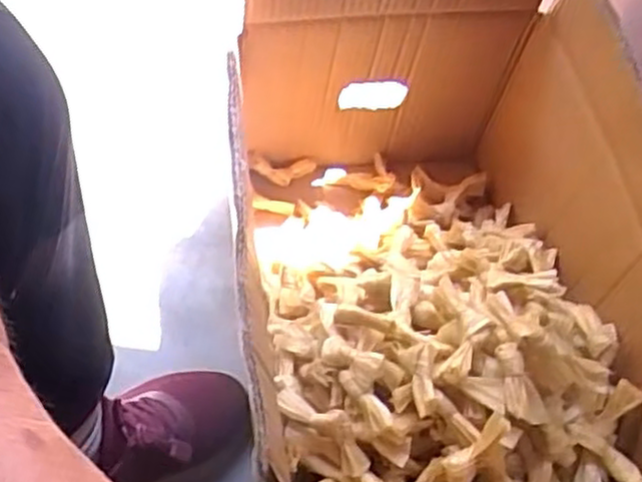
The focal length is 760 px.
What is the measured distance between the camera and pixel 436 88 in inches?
31.09

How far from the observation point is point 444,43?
0.745 metres

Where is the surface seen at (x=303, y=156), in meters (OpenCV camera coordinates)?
(-0.021, -0.091, 0.844)

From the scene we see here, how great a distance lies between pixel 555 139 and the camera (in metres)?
0.748

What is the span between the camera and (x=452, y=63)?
767mm

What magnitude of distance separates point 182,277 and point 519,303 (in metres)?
0.349

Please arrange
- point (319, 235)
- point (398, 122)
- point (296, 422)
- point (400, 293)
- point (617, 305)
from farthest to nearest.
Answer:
point (398, 122) > point (319, 235) > point (617, 305) > point (400, 293) > point (296, 422)

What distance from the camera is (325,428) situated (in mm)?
518

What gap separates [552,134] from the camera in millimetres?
750

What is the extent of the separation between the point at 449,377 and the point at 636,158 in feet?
0.714

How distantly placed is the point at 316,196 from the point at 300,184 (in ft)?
0.075

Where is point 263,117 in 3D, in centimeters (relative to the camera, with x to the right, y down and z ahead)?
(-6.2, -12.7, 80.1)

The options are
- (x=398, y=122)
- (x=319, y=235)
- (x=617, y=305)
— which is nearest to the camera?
(x=617, y=305)

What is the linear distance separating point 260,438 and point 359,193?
469 millimetres

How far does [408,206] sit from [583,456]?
28.9 cm

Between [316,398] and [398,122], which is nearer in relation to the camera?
[316,398]

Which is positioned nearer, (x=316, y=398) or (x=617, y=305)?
(x=316, y=398)

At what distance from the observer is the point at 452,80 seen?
782 mm

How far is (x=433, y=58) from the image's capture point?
759mm

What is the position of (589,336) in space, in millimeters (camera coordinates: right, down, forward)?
(201, 74, 615)

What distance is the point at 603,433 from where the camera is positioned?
0.585 meters

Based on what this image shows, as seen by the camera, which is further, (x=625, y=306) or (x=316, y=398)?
(x=625, y=306)

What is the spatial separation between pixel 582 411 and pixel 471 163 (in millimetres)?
359
